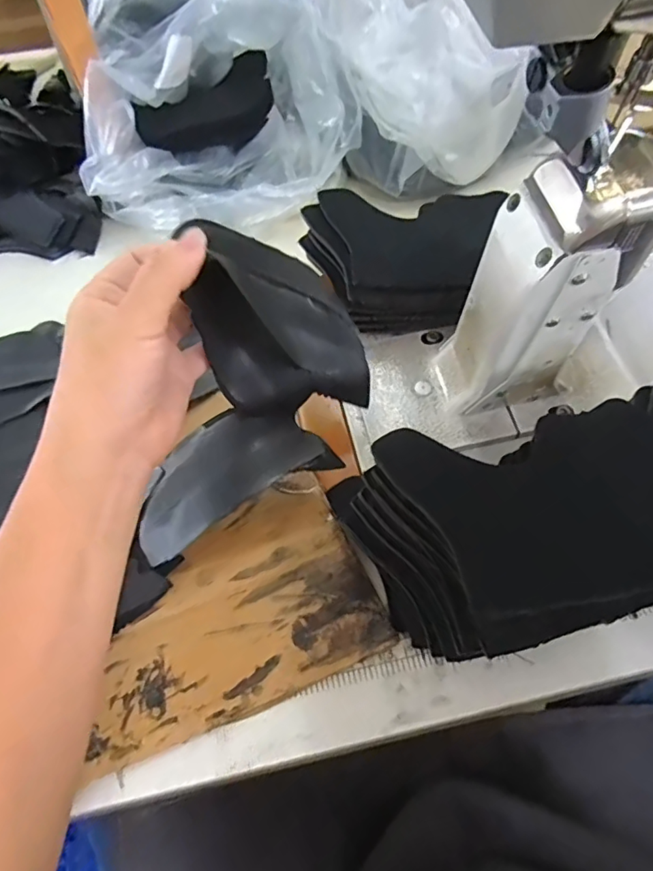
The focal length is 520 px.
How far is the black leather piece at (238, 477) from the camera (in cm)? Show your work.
Edge pixels: (139, 545), (324, 443)
Actual span ≈ 13.9 cm
Span in pixels = √((324 - 139)² + (545 - 443)²) = 211 px
Depth = focal length · actual span / span in pixels = 520 · 13.9 / 211 = 34.3 cm
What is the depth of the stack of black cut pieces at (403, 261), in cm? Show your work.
Edge pixels: (299, 244), (486, 244)
Actual span ≈ 14.5 cm
Span in pixels = 486 - 299 = 187 px
Depth = focal length · actual span / span in pixels = 520 · 14.5 / 187 = 40.3 cm
